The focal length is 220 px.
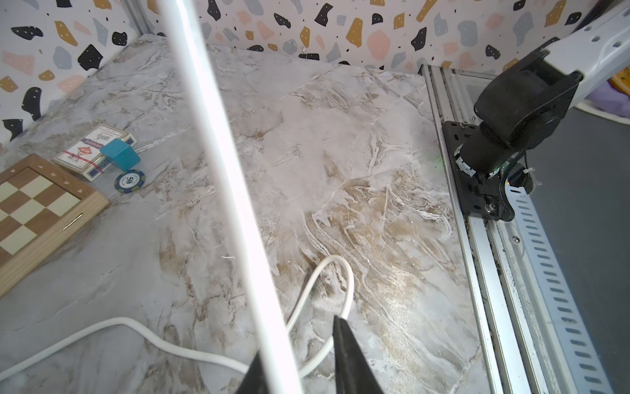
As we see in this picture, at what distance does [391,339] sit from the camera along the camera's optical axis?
24.6cm

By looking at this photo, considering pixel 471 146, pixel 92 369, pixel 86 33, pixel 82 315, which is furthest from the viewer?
pixel 86 33

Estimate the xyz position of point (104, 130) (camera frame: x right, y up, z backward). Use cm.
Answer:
(-33.2, 11.2, -35.4)

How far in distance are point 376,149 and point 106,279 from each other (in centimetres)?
42.3

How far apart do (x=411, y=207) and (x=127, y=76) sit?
607 mm

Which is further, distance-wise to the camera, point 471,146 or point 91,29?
point 91,29

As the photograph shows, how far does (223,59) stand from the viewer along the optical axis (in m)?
0.520

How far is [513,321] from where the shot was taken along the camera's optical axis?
0.871ft

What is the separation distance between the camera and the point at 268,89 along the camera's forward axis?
18.61 inches

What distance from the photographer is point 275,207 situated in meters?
0.323

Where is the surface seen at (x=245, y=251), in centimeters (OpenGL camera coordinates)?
(-1.8, -1.2, -6.2)

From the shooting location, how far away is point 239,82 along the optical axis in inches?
18.85

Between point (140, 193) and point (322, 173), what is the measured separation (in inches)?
10.68

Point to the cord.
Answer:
(221, 163)

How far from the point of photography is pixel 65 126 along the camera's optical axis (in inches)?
14.88

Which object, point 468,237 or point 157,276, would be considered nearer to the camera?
point 157,276

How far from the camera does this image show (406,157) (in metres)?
0.395

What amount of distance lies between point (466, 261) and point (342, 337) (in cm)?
30.0
